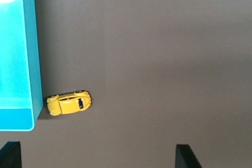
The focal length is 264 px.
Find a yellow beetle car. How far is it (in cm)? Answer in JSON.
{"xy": [68, 103], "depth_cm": 62.6}
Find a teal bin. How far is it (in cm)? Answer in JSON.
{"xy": [31, 57], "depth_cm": 56.7}
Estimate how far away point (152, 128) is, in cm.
66.3
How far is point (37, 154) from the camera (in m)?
0.685
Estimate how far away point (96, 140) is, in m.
0.672
